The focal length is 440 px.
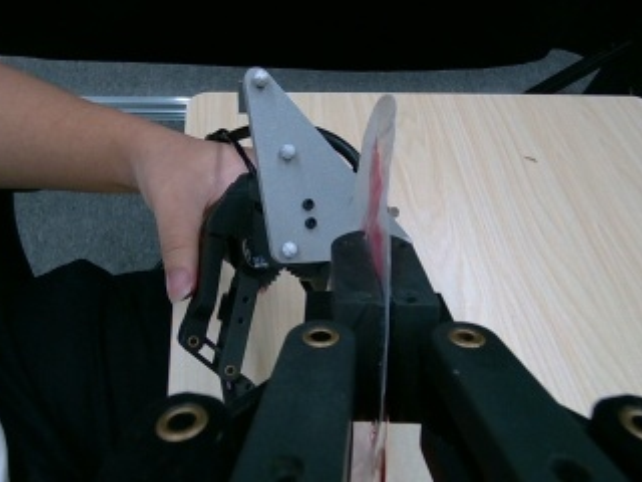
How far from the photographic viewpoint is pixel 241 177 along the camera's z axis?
0.204 metres

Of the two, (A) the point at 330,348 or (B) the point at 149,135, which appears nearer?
(A) the point at 330,348

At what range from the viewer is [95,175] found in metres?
0.259

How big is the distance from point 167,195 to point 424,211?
0.277 metres

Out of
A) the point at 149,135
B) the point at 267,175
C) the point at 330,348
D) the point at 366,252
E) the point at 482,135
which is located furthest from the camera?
the point at 482,135

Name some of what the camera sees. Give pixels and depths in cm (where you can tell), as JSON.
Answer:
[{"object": "counter", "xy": [556, 219], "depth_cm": 44.1}, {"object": "bag", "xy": [374, 231]}]

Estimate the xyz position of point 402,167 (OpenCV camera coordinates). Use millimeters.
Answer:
(86, -77, 460)

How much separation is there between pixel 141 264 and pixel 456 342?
1083mm

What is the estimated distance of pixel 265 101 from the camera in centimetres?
16.0

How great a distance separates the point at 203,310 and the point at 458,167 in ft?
1.153

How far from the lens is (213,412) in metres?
0.058

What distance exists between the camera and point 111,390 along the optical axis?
0.385m

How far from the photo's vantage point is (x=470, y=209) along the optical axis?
437mm

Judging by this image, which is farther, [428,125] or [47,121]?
[428,125]

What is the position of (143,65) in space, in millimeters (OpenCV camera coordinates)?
(-555, -550, 1370)

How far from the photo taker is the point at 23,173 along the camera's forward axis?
0.266 metres

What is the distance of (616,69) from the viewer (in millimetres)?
1307

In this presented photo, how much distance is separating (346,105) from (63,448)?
42.6cm
